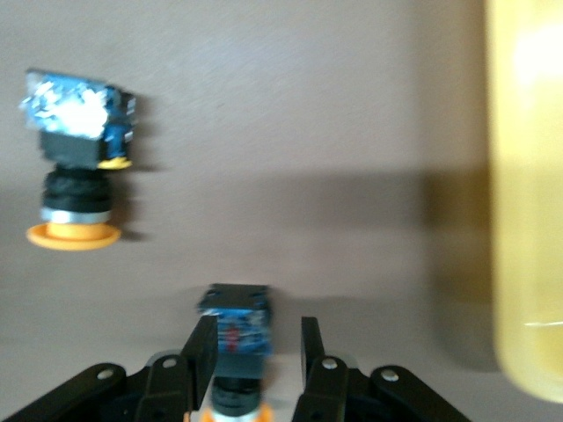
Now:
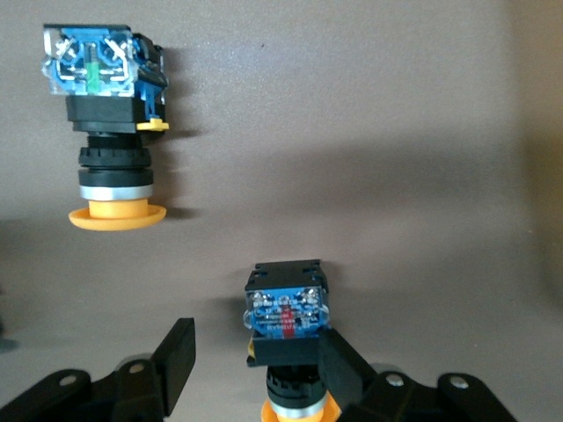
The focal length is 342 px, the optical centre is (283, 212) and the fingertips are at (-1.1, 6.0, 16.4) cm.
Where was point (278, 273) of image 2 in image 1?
[229, 294]
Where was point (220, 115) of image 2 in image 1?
[178, 156]
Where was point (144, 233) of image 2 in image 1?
[96, 253]
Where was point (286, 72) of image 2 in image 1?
[239, 125]
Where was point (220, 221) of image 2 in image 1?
[169, 246]
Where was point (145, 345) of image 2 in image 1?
[88, 350]
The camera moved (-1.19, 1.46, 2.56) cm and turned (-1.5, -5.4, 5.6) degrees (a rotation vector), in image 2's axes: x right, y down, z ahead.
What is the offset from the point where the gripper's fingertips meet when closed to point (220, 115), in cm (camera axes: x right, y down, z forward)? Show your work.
In image 1: (178, 156)
Lens distortion: small
Without the rotation = (178, 156) rotated by (1.5, 5.4, -5.6) degrees = (207, 157)
Shift in y = 157 - 115 = 42 px
Pixels from centre = 157 - 212 = -55 px
Depth = (focal length · move down - pixels from centre · move ahead) / shift = (342 · 1.46 - (-55) · 2.56) / 42 = (499.32 - (-140.8)) / 42 = 640.12 / 42 = 15.2 cm
Right of the camera = (x - centre x) · depth / focal length = (220 - 283) · 15.2 / 342 = -2.8 cm
Down from the camera = (y - centre y) · depth / focal length = (115 - 212) · 15.2 / 342 = -4.3 cm
Offset = (right, down, depth) - fingertips = (-2.8, -4.3, 15.2) - (-1.1, 6.0, 16.4) = (-1.7, -10.3, -1.2) cm
Between the fingers? no
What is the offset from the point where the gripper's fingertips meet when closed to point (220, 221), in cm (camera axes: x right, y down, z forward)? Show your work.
In image 1: (169, 246)
Lens distortion: small
Without the rotation = (169, 246) rotated by (1.5, 5.4, -5.6) degrees = (207, 245)
Shift in y = 245 - 221 = 24 px
Pixels from centre = 245 - 212 = 33 px
Depth = (focal length · move down - pixels from centre · move ahead) / shift = (342 · 1.46 - 33 · 2.56) / 24 = (499.32 - 84.48) / 24 = 414.84 / 24 = 17.3 cm
Right of the camera = (x - centre x) · depth / focal length = (220 - 283) · 17.3 / 342 = -3.2 cm
Down from the camera = (y - centre y) · depth / focal length = (221 - 212) · 17.3 / 342 = 0.5 cm
Offset = (right, down, depth) - fingertips = (-3.2, 0.5, 17.3) - (-1.1, 6.0, 16.4) = (-2.1, -5.5, 0.9) cm
Between the fingers? no
